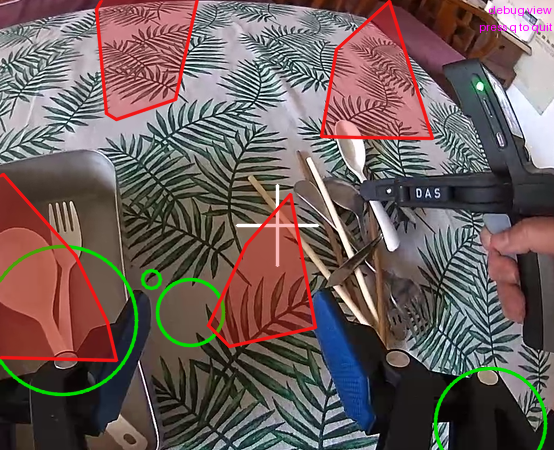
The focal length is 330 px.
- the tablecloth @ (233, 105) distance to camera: 338 mm
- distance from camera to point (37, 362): 160 mm
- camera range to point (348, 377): 89 mm
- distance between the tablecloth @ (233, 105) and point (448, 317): 307 mm
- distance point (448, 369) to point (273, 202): 216 mm
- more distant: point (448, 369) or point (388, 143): point (388, 143)
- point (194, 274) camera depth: 229 mm
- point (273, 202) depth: 276 mm
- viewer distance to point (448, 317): 266 mm
